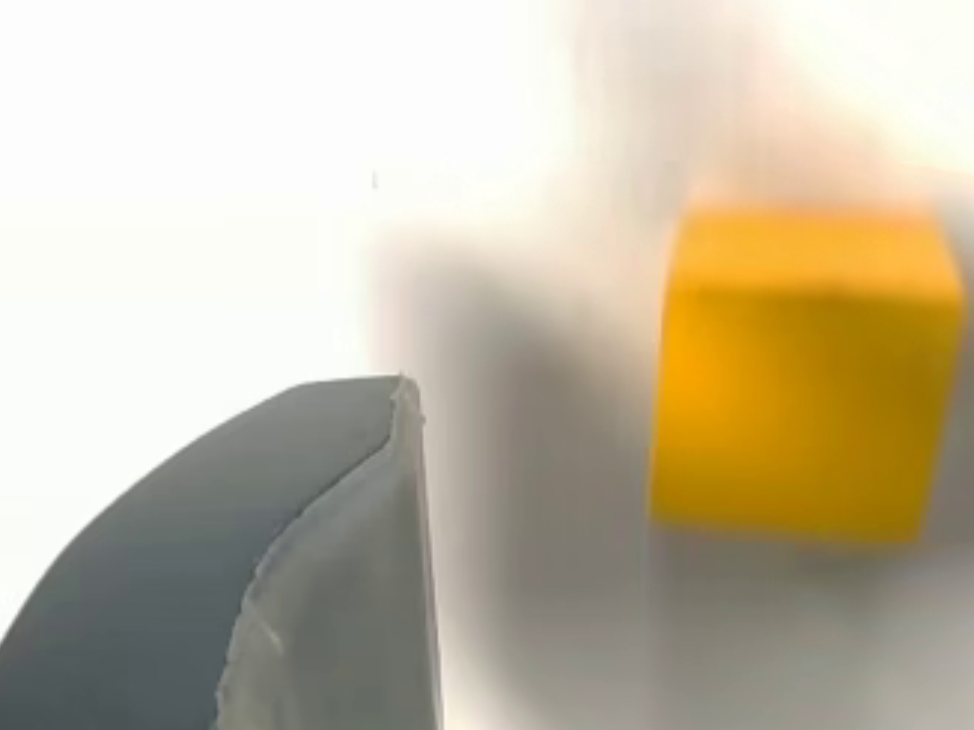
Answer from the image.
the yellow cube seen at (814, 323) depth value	6.4 inches.
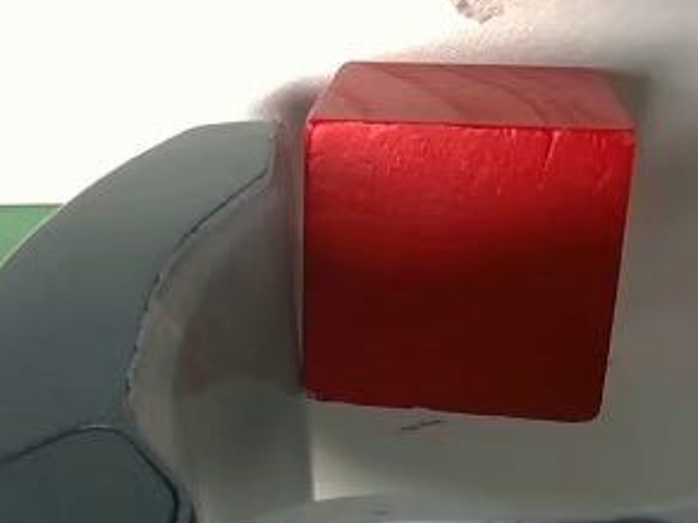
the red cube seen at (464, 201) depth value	4.6 inches.
